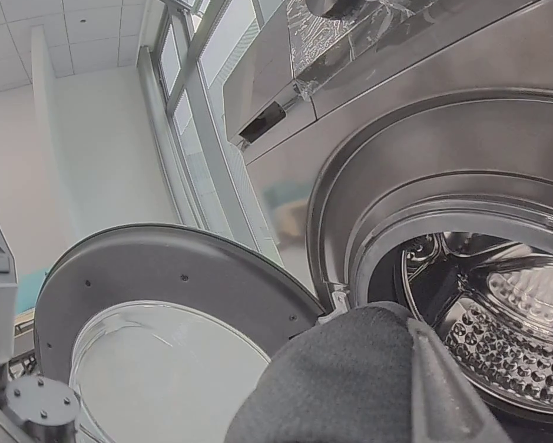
Estimate the camera's range to pixel 305,289.
A: 75.0 cm B: 37.2 cm C: 304.9 cm D: 151.2 cm
B
pixel 169,109 further than 200 cm from cam
A: Yes B: No
A
For pixel 187,207 and pixel 486,265, which is farther from the camera?
A: pixel 486,265 B: pixel 187,207
B
How far is pixel 208,126 from me, looking through this camera?
A: 407.8 cm B: 186.2 cm C: 275.6 cm D: 125.8 cm
C
Depth reading at pixel 518,286?
A: 93.7 cm B: 42.7 cm
B
Not the pixel distance, the real one: how far is pixel 208,126 from pixel 518,286?
A: 1116.3 cm B: 272.3 cm C: 134.5 cm D: 551.4 cm
B
Is the camera more than 44 cm away from pixel 394,175?
A: Yes B: No
B
